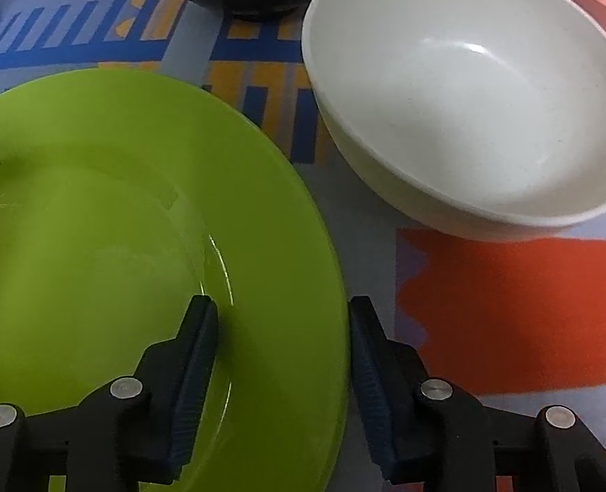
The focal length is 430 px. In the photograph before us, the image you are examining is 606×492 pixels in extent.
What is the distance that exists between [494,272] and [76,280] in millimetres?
145

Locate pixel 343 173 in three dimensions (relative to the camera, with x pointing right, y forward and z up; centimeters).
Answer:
(1.5, 16.0, 2.7)

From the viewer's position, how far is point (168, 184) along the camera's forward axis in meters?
0.132

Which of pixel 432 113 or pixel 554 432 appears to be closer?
pixel 554 432

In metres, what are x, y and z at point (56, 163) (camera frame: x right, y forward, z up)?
(-0.093, 0.141, 0.029)

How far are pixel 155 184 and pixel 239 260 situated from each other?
4.1 centimetres

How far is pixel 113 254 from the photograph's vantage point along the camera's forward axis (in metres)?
0.133

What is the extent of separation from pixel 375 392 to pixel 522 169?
11.5cm

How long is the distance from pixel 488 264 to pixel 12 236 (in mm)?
176

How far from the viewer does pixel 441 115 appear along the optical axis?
16.3cm

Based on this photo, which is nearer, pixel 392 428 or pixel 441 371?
pixel 392 428

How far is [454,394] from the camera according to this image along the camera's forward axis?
0.254 ft

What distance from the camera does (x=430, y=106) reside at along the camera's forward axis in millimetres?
163

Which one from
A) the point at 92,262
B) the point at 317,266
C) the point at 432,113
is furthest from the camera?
the point at 432,113

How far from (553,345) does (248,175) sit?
0.121m

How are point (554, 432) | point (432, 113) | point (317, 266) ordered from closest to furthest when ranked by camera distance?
point (554, 432) < point (317, 266) < point (432, 113)

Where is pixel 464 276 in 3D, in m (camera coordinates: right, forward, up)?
(0.057, 0.143, -0.012)

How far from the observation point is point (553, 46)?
0.142m

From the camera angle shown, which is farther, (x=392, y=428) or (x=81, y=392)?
(x=81, y=392)

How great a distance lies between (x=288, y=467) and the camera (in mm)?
95

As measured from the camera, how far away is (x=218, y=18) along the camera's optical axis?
0.644 ft

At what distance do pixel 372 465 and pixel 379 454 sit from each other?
0.173 ft

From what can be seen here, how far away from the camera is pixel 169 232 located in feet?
0.432
